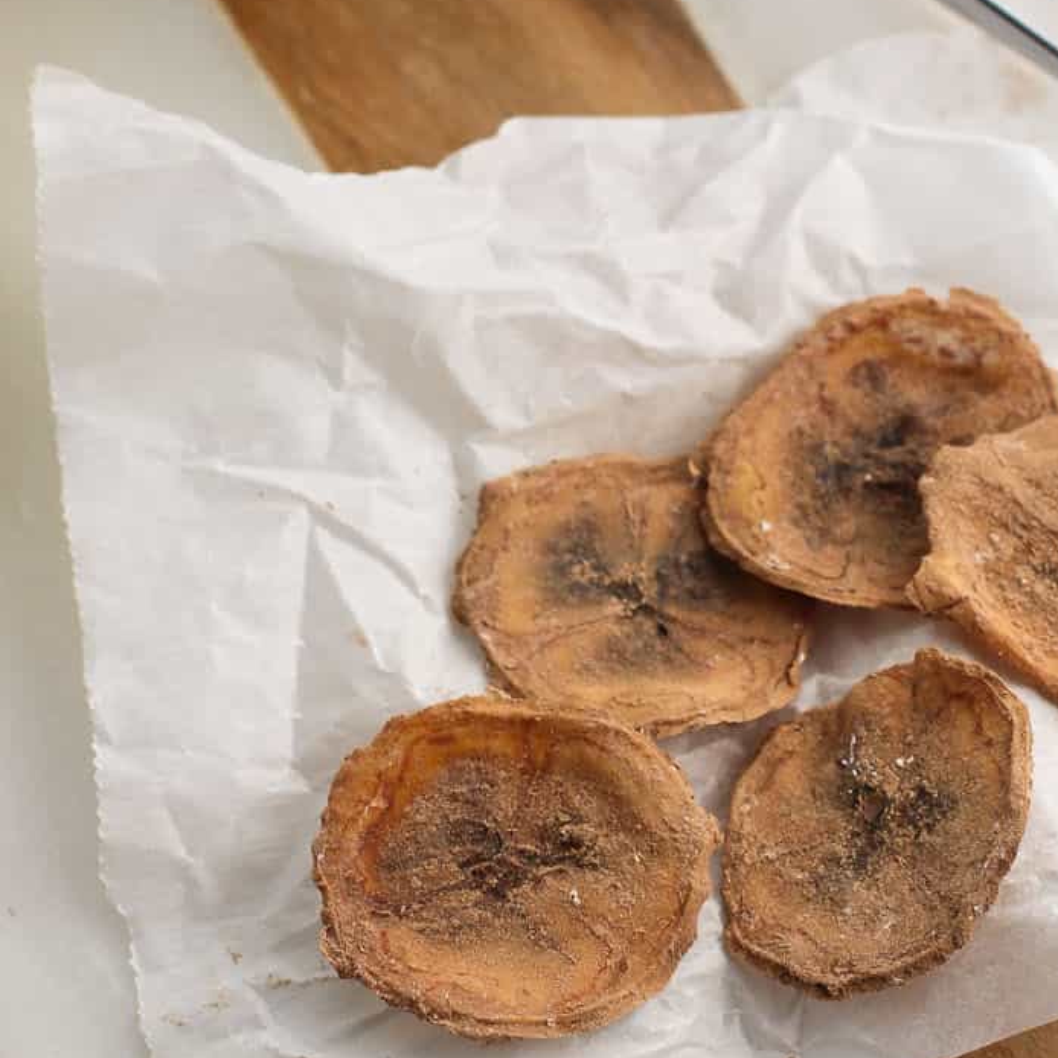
How wide is the fried plantain slice @ (512, 866), so I know how far to open the claw? Measure in mm. It measures about 36 mm.
Estimate how far from the lens the white parchment paper square is. Measure in mm. Its depth is about 364 mm.
